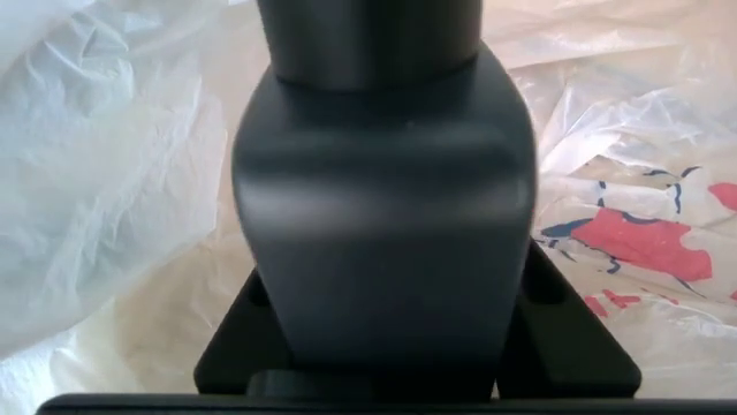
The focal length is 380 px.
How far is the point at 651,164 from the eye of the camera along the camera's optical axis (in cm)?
17.4

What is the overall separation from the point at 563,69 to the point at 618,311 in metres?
0.117

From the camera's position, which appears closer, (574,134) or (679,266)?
(679,266)

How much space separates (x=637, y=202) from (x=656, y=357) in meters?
0.074

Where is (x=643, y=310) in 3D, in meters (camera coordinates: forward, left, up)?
(0.129, -0.094, -0.035)

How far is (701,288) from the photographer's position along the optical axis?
0.135 meters

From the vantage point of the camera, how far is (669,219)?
0.158 meters

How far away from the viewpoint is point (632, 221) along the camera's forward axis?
15.9cm

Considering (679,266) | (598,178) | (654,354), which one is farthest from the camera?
(598,178)

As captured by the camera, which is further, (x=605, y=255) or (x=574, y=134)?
(x=574, y=134)

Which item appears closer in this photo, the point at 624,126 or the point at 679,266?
the point at 679,266

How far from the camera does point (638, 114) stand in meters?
0.169

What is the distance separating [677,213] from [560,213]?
0.046 meters

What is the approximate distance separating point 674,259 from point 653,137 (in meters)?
0.058

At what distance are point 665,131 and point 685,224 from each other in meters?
0.041

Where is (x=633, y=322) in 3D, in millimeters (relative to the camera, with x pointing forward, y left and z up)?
(126, -88, -38)

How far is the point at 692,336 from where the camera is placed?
122mm

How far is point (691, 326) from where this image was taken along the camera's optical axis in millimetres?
124

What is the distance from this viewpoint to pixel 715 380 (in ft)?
0.366

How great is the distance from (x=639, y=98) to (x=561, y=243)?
0.075 metres

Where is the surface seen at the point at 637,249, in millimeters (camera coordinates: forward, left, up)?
(149, -106, -16)

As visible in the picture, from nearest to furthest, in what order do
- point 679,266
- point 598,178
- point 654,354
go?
1. point 654,354
2. point 679,266
3. point 598,178

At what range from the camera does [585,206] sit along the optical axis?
0.168 meters
